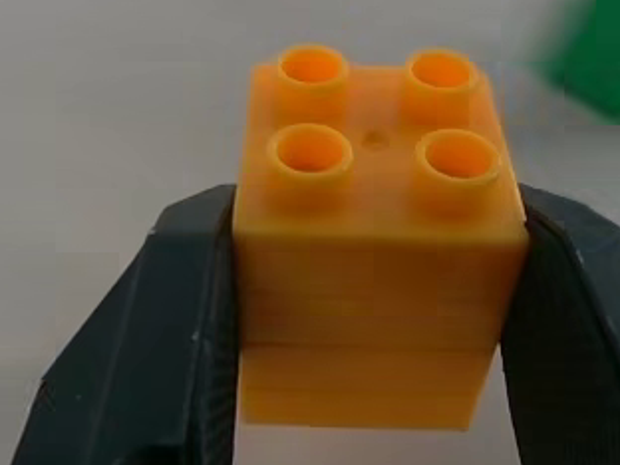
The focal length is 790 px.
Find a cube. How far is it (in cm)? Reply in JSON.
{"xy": [376, 259], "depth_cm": 8.4}
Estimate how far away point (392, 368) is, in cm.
9.5
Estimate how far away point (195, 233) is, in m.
0.081
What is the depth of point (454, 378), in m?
0.096
